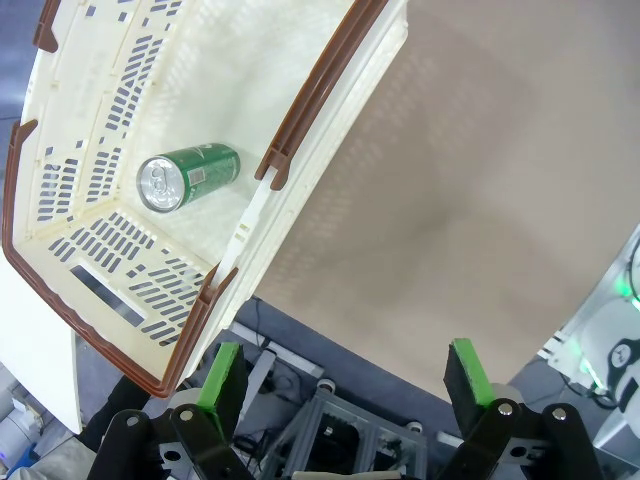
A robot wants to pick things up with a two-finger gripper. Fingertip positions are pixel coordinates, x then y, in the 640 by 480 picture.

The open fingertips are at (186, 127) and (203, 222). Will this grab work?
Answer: Yes

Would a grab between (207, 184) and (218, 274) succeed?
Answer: No

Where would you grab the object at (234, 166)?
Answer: [[165, 142], [189, 215]]

